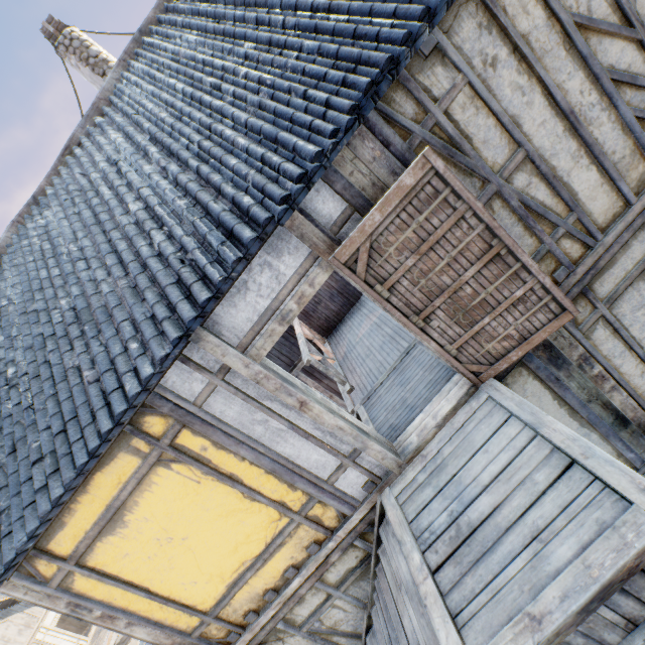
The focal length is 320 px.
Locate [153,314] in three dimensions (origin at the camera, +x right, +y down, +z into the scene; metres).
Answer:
(-1.42, -0.06, 2.71)

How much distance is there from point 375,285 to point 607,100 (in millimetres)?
2832

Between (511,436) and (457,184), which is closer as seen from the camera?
(457,184)

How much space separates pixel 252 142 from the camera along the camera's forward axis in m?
2.66

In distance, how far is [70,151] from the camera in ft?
16.0

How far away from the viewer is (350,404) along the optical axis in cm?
573

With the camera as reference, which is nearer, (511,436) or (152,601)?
(511,436)

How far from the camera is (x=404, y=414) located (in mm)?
4492

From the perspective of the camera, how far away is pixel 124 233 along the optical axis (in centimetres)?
339

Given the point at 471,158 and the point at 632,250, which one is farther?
the point at 632,250

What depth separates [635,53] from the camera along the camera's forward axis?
300cm

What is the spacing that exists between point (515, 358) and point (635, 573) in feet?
6.03

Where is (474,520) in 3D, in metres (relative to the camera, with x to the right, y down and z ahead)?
(1.31, 1.71, 2.78)

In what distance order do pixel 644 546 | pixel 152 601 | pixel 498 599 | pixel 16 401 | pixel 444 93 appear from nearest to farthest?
pixel 644 546
pixel 498 599
pixel 444 93
pixel 16 401
pixel 152 601

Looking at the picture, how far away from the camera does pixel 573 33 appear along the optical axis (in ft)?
9.32

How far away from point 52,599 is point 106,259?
3848 mm

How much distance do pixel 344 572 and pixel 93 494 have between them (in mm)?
3112

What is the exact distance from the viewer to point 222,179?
2.71m

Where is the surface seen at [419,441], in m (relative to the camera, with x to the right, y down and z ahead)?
(1.13, 1.38, 3.74)

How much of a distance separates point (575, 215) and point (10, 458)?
20.2ft

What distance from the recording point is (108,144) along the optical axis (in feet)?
14.1

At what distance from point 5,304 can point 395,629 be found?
20.6 ft

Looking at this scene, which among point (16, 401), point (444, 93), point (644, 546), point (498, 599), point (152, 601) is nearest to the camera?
point (644, 546)
